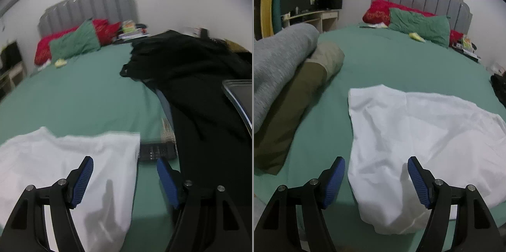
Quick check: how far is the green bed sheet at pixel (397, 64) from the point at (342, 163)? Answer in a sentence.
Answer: From the green bed sheet at pixel (397, 64) to the point at (342, 163) it is 0.336 m.
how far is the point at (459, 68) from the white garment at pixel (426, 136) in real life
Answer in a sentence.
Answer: The Euclidean distance from the white garment at pixel (426, 136) to the point at (459, 68) measures 0.546 m.
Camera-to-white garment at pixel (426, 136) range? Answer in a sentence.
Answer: The distance from the camera to the white garment at pixel (426, 136) is 0.174 m.
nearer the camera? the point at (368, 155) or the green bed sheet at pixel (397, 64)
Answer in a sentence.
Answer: Measured from the camera, the closer of the point at (368, 155) and the green bed sheet at pixel (397, 64) is the point at (368, 155).
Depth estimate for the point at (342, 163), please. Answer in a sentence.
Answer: The distance from the camera to the point at (342, 163) is 0.107 m.
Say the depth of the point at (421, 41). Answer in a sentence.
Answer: The distance from the camera to the point at (421, 41) is 0.686 m.
